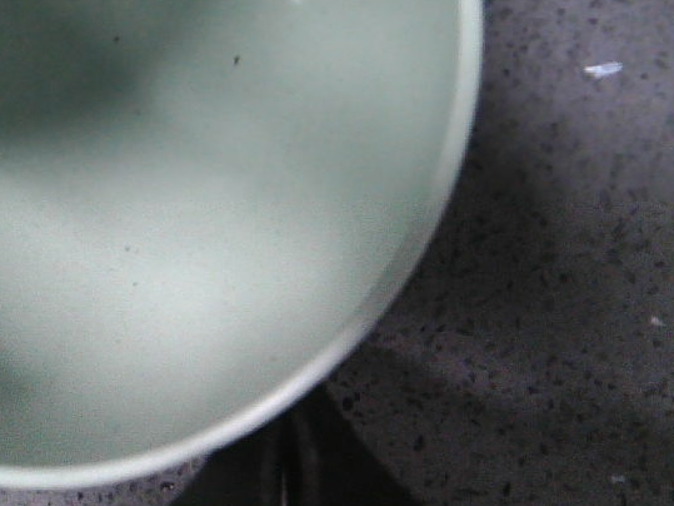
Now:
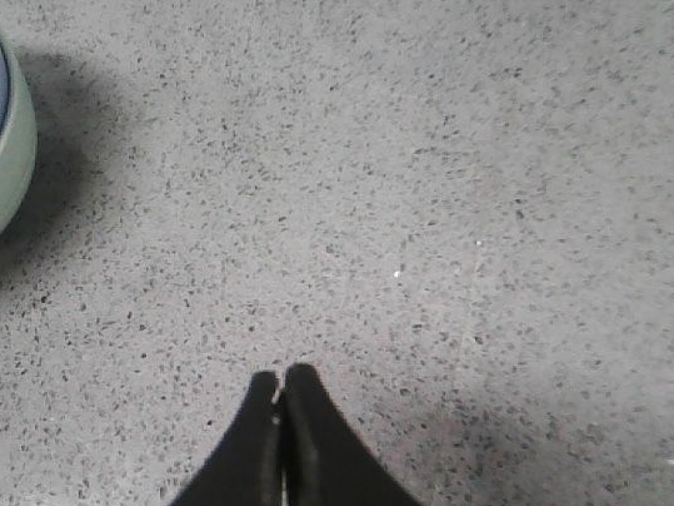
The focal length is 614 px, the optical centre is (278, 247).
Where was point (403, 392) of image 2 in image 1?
out of view
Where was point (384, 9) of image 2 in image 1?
out of view
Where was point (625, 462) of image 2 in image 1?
out of view
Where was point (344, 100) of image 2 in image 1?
out of view
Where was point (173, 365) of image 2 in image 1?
out of view
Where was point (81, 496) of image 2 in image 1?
out of view
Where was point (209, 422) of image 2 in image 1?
out of view
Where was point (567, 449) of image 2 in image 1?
out of view
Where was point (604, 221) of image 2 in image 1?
out of view
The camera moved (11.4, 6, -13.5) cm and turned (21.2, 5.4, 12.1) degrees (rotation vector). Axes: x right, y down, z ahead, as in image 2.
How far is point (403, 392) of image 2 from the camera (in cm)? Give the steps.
Same point in image 1: out of view, so can't triangulate
Estimated depth ≈ 22.0 cm
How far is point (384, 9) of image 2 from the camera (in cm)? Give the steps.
Same point in image 1: out of view, so can't triangulate
Estimated depth ≈ 29.5 cm
